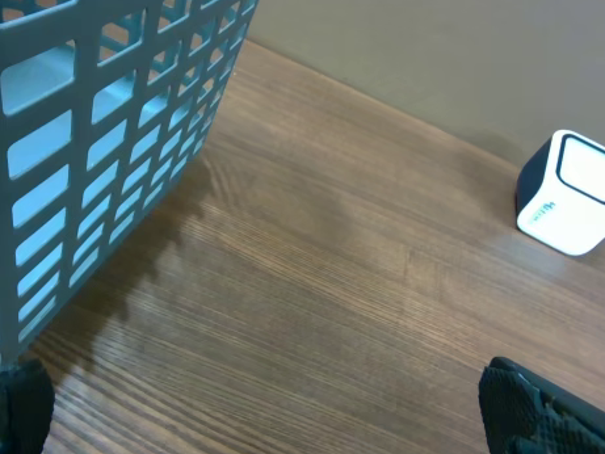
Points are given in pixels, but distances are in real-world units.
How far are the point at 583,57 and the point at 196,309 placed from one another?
0.55 meters

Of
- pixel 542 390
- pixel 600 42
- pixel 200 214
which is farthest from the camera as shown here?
pixel 600 42

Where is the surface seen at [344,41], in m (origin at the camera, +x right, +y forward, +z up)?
(0.057, 0.592, 0.255)

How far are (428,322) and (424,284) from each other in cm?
4.1

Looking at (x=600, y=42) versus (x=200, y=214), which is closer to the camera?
(x=200, y=214)

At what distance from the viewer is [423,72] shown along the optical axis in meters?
0.59

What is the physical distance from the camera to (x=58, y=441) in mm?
212

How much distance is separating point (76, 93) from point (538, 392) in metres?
0.14

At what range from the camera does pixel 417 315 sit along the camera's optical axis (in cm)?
36.7

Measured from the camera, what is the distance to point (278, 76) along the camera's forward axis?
0.57m

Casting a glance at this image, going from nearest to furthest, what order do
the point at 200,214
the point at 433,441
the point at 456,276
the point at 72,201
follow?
the point at 72,201, the point at 433,441, the point at 200,214, the point at 456,276

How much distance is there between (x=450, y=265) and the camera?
0.43m

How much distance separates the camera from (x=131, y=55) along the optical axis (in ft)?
0.47

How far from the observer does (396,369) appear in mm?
321

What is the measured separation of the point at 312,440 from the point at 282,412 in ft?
0.08

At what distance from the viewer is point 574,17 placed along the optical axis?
51.5cm

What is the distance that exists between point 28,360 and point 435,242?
36.6 cm

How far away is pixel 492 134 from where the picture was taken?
62.3cm

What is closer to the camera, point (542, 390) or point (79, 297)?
point (542, 390)

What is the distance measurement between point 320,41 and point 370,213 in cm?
29.8

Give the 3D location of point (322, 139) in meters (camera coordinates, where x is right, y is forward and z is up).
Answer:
(0.022, 0.500, 0.101)

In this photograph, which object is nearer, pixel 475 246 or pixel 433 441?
pixel 433 441

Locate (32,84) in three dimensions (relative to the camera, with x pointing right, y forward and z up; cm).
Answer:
(-23.6, 35.4, 12.5)
